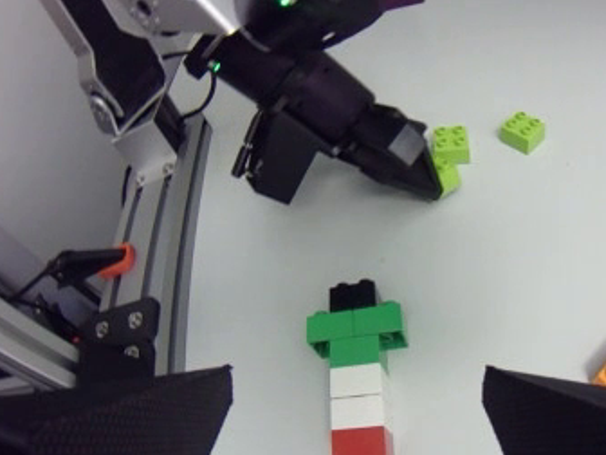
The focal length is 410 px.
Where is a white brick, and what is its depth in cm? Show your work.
Pixel: (361, 380)
Edges: (331, 382), (385, 378)
Span in the image = sqrt((385 - 331)^2 + (382 - 378)^2) = 54 px
Actual span: about 3.3 cm
Distance = focal length * actual span / span in the image = 410 * 3.3 / 54 = 25.1 cm
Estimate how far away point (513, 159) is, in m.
0.344
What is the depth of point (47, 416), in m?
0.043
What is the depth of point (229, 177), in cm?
41.9
